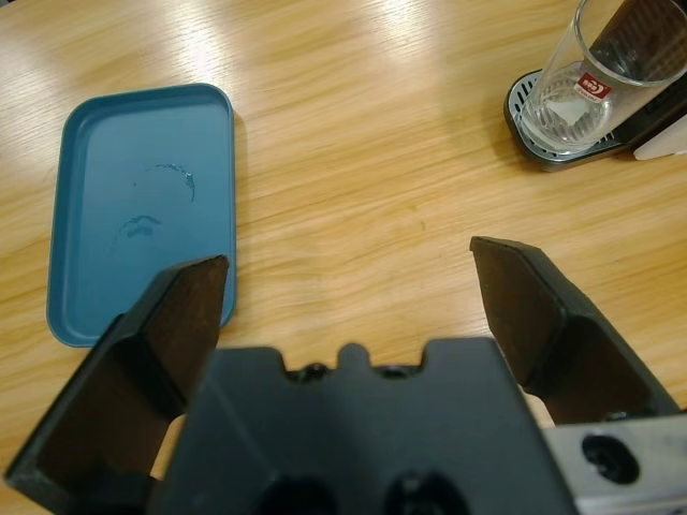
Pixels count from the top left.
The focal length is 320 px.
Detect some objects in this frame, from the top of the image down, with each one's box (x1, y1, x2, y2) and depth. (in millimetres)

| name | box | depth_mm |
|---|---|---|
| clear glass cup | [518, 0, 687, 154] | 229 |
| black drip tray | [505, 70, 624, 172] | 253 |
| blue plastic tray | [47, 84, 236, 347] | 299 |

